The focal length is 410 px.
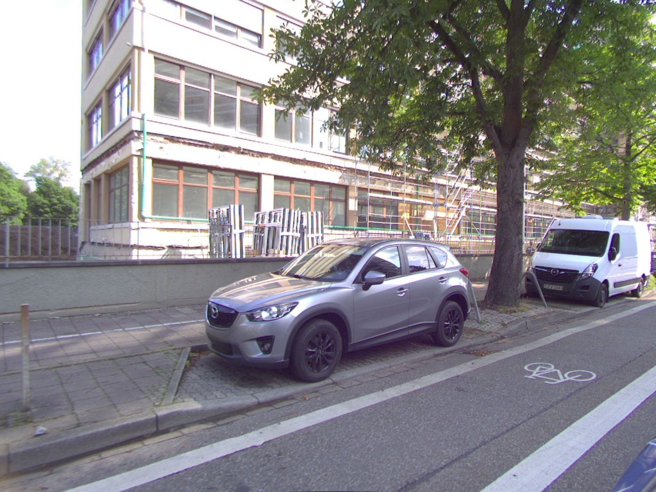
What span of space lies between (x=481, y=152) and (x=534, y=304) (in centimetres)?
421

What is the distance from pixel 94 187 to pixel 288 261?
18.8m

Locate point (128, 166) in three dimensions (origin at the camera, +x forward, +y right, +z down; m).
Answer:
(16.30, -7.92, -3.04)

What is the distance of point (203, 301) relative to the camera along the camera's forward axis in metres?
4.59

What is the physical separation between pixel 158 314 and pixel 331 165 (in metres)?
16.4

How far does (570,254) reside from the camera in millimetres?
11275

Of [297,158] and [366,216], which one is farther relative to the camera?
[366,216]

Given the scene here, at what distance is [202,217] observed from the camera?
1698cm

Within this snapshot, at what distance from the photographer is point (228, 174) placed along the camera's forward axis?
19.8 m

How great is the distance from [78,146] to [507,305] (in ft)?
86.3

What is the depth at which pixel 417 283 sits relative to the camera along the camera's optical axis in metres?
5.81

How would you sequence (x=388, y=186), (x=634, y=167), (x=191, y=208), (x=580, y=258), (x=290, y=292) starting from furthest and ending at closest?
(x=388, y=186) → (x=191, y=208) → (x=634, y=167) → (x=580, y=258) → (x=290, y=292)

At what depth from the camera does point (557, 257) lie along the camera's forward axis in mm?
11338

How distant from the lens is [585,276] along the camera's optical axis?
34.8 ft

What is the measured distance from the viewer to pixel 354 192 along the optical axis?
2401cm

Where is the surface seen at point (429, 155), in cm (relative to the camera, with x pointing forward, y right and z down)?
(1283, 322, -278)

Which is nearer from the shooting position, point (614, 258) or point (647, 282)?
point (614, 258)

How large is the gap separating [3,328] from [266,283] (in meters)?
4.59

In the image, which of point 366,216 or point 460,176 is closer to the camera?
point 366,216

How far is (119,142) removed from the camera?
1649 centimetres

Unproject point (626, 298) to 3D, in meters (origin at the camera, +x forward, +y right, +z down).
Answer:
(12.45, 9.22, 1.55)

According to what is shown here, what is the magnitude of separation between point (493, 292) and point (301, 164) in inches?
574

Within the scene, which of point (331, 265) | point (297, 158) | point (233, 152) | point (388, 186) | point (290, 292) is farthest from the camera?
point (388, 186)
